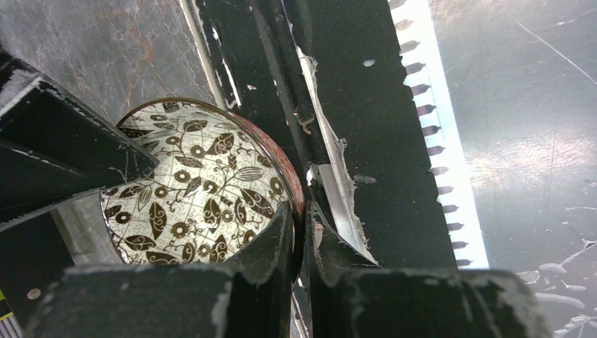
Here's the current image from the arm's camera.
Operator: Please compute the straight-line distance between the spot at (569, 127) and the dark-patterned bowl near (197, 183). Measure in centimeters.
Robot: About 19.4 cm apart.
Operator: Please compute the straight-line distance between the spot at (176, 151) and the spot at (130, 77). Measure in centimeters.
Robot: About 9.3 cm apart.
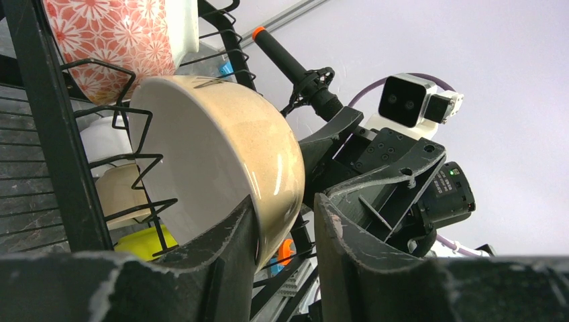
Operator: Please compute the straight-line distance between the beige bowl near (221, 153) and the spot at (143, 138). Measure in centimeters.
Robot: About 5.1 cm apart.
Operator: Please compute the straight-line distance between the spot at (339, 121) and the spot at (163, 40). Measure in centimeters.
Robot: About 16.2 cm apart.
